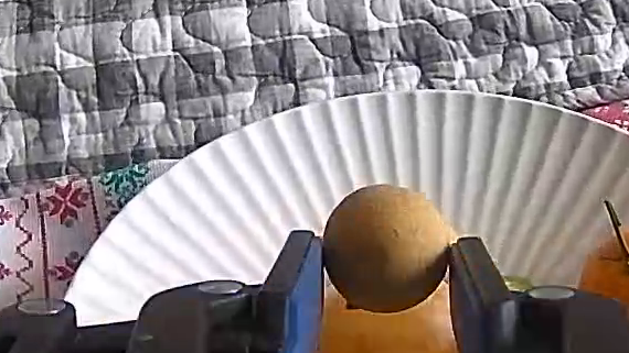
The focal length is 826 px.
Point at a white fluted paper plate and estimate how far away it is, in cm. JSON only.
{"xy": [408, 147], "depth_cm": 28.1}
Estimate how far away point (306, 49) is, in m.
0.32
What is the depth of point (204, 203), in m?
0.25
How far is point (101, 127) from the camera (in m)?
0.30
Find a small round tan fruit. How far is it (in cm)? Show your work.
Location: (388, 247)
Edges: (370, 312), (401, 187)
Size in the image = sqrt((401 - 370)^2 + (312 - 187)^2) = 129 px
Physical size ≈ 2.4 cm
Distance from the camera = focal length * physical size / size in the image = 826 * 2.4 / 129 = 15.4 cm
